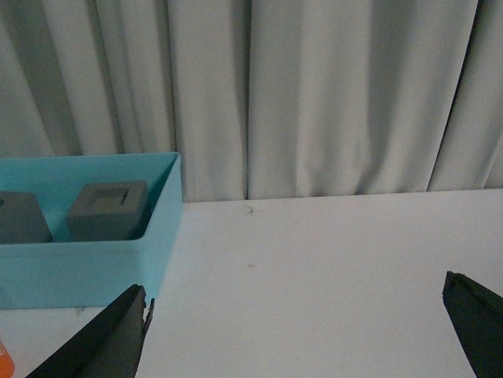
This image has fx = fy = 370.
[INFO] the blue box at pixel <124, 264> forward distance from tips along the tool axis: 0.24 metres
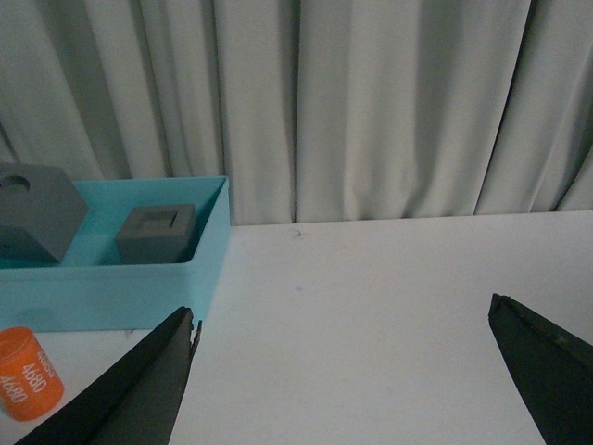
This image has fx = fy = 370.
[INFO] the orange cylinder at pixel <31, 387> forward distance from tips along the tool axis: 0.14 metres
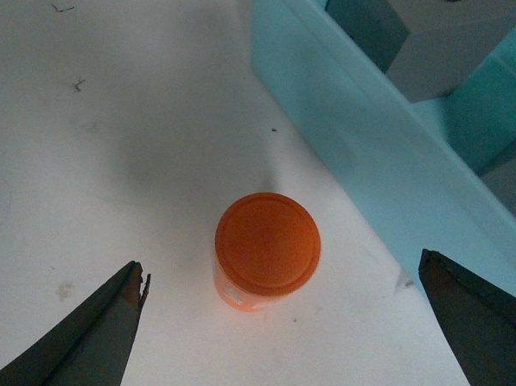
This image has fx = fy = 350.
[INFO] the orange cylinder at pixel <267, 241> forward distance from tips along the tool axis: 0.04 metres
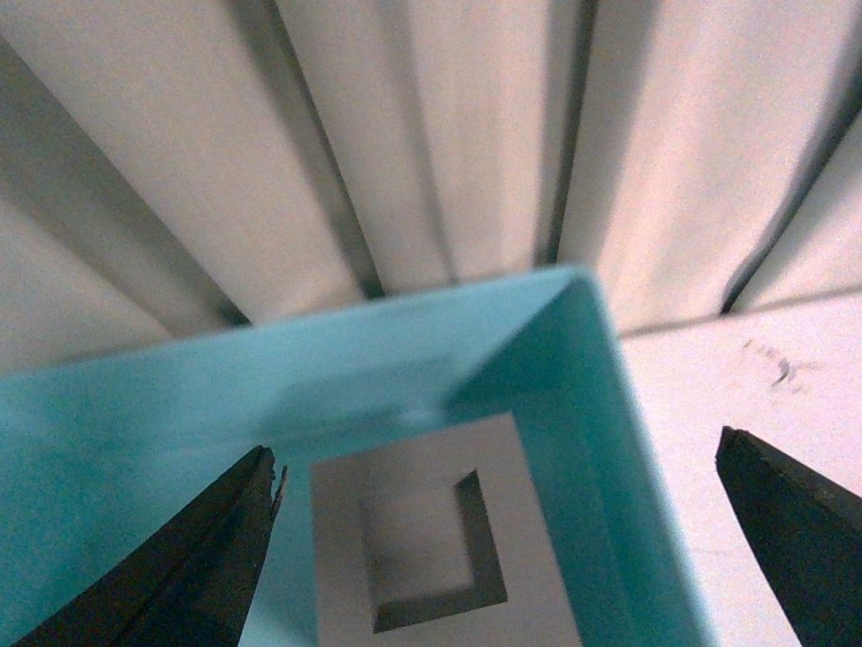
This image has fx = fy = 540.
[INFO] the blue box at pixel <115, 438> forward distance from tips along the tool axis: 0.17 metres
